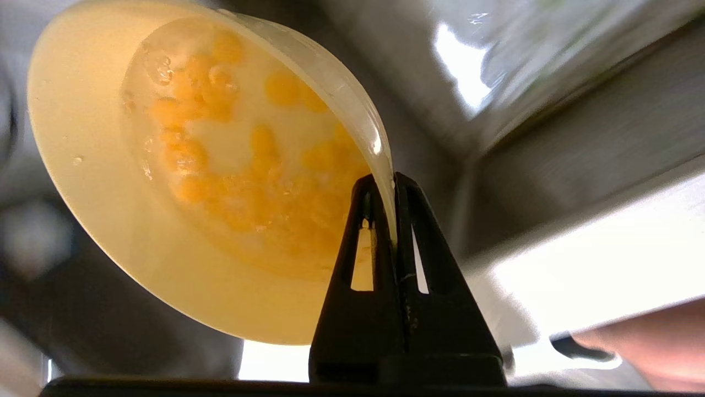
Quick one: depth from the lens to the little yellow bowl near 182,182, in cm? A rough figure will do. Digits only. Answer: 18
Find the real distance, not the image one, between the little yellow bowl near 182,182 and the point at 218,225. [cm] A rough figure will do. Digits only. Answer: 3
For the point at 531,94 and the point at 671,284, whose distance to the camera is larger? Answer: point at 531,94
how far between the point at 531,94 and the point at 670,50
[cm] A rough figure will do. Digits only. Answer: 13
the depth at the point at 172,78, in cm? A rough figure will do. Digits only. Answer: 15
